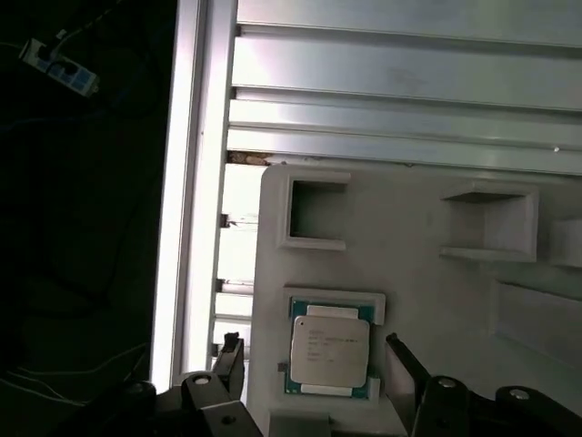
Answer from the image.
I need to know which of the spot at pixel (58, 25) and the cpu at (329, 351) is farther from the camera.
spot at pixel (58, 25)

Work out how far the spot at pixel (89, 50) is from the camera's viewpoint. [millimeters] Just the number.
1044

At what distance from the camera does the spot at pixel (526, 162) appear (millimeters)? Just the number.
221

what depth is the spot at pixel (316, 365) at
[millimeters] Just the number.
201

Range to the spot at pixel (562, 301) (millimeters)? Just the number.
160

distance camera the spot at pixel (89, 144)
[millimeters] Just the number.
1044

